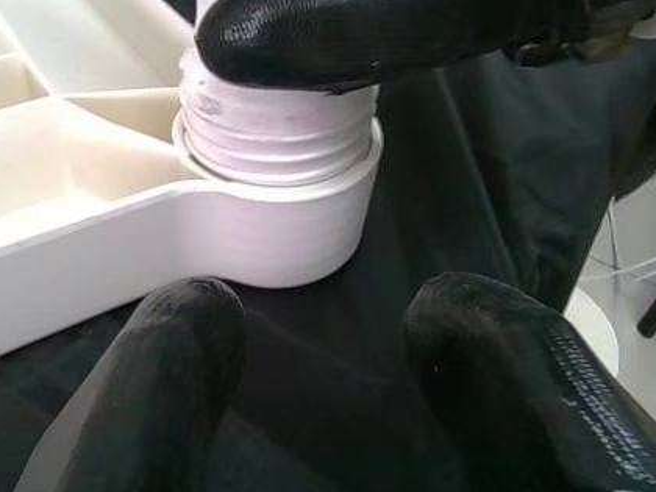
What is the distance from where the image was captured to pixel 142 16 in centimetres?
21.5

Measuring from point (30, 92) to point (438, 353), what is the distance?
0.146 meters

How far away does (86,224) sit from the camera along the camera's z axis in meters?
0.135

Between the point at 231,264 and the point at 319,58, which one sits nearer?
the point at 319,58

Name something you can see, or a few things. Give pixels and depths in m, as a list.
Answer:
- threaded collar (277, 131): 0.142 m

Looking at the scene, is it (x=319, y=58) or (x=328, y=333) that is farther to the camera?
(x=328, y=333)

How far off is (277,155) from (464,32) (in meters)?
0.052

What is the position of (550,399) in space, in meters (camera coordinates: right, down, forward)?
(0.022, 0.015, 0.065)

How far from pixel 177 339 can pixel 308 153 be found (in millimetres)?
79

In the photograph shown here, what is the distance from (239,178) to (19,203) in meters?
0.066

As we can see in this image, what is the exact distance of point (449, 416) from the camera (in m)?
0.086

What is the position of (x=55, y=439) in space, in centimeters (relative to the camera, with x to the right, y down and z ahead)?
(-2.7, 2.0, 6.1)

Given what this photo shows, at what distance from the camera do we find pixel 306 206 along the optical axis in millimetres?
151

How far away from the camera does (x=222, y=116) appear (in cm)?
14.3

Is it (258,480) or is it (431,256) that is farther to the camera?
(431,256)

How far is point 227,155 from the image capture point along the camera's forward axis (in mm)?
147

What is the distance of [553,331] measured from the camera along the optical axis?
72mm

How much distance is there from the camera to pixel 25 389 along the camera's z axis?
143mm
